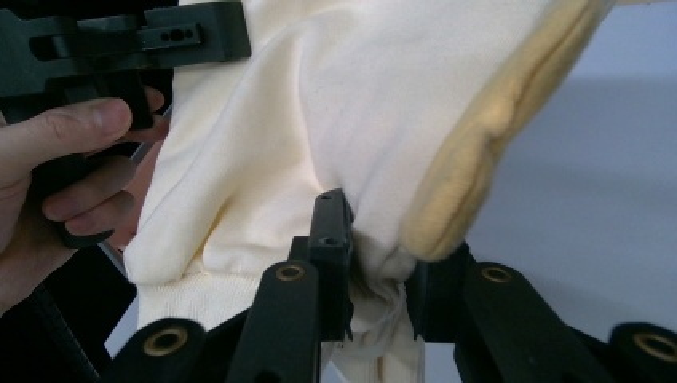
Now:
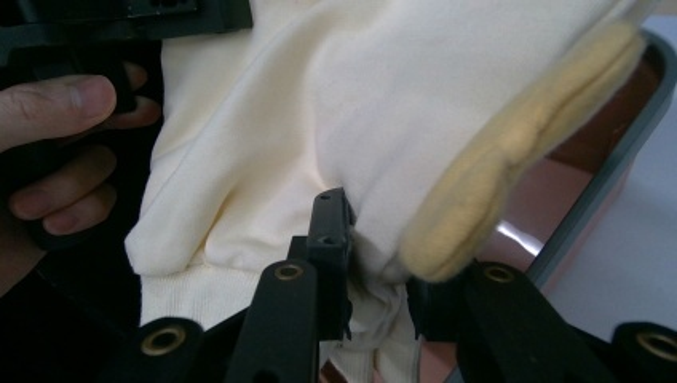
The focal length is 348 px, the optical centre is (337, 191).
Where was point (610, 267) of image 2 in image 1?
hidden
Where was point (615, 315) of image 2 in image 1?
hidden
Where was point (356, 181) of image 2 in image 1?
moved
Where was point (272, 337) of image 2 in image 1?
on the gripper
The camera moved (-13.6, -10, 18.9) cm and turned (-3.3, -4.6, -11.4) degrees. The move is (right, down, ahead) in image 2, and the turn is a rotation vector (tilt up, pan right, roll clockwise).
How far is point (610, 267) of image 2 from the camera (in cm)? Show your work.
Same point in image 1: hidden, so can't triangulate
Depth by eye ≈ 19.4 cm
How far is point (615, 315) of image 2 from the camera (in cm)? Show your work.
Same point in image 1: hidden, so can't triangulate
Depth by eye ≈ 18.2 cm
